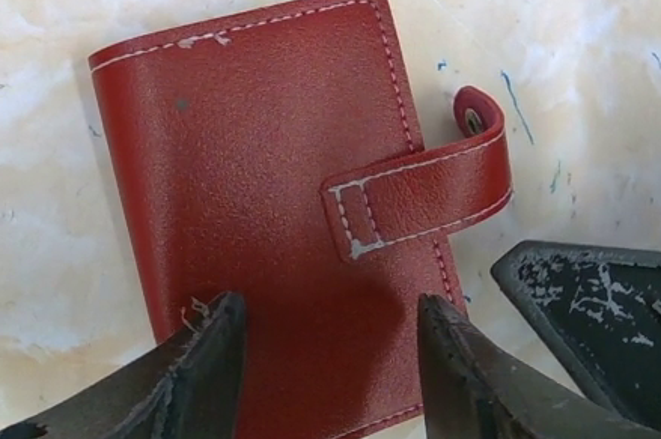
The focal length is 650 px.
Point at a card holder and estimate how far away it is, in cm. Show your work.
Location: (280, 197)
Edge pixels: (274, 6), (379, 429)
Apparent size = sqrt((379 - 274)^2 + (429 - 6)^2) = 436 px
Actual size: about 10.3 cm
Distance from the camera = focal length * actual size / apparent size = 650 * 10.3 / 436 = 15.4 cm
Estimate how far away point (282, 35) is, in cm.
14.7
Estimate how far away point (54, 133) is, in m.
0.15
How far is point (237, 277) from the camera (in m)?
0.15
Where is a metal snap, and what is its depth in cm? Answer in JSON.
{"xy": [472, 116], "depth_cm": 17.9}
